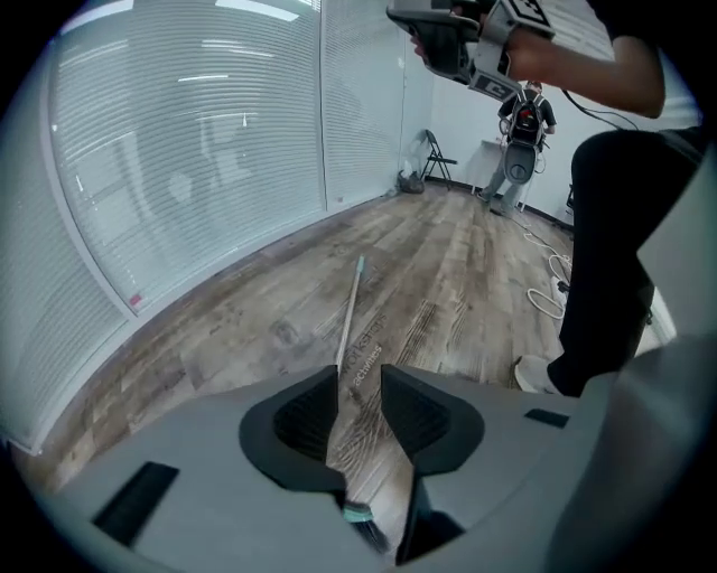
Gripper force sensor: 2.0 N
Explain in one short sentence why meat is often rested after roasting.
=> Resting helps the meat hold on to its juices when it is cut.
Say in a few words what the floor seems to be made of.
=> Wood or wood-look planks
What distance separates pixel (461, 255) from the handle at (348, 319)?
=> 22.1 inches
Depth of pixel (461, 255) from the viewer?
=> 25.8 inches
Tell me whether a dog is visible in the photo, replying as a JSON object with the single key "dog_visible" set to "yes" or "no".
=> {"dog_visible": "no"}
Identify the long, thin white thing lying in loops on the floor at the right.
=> It is a white cable.
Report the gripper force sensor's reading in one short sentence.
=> The gripper force sensor reads 2.0 N.
